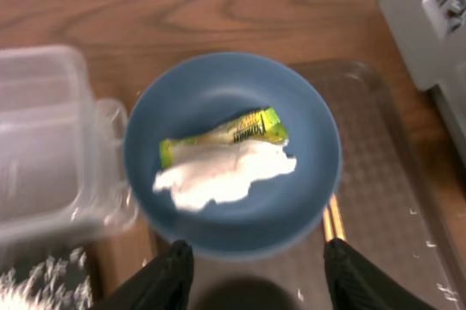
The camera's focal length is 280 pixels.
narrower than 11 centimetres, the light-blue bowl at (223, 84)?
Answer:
no
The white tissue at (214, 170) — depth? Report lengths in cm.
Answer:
26.0
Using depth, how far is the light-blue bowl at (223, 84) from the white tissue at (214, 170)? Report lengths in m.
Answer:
0.103
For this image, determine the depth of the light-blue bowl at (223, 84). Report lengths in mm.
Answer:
307
